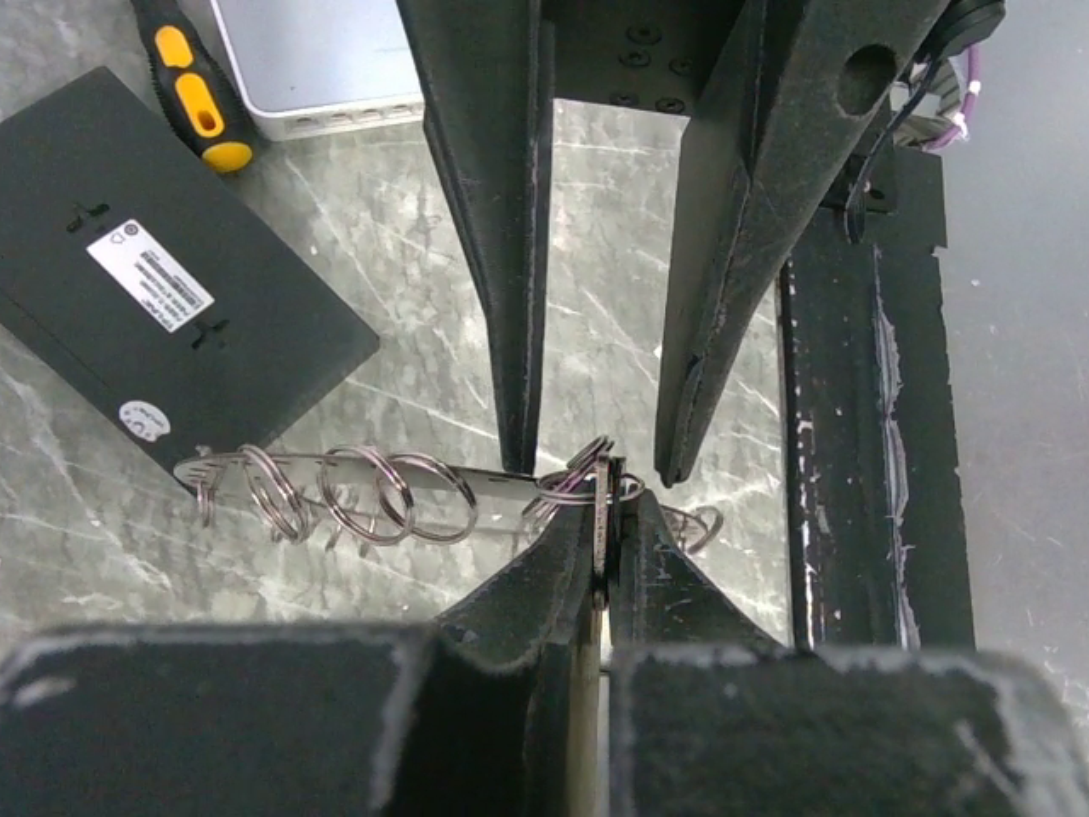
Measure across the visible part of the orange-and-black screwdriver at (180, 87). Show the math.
Real size ≈ 2.8 cm
Edges: (159, 98), (218, 68)
Size in the image = √((218 − 159)² + (98 − 68)²) = 66 px
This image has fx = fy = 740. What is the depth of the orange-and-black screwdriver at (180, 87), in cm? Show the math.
Distance from the camera = focal length × real size ÷ size in the image = 740 × 2.8 ÷ 66 = 31.4 cm
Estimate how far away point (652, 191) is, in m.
0.418
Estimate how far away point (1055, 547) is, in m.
0.487
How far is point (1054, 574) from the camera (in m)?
0.483
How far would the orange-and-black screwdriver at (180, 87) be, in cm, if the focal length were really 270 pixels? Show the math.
Distance from the camera = focal length × real size ÷ size in the image = 270 × 2.8 ÷ 66 = 11.5 cm
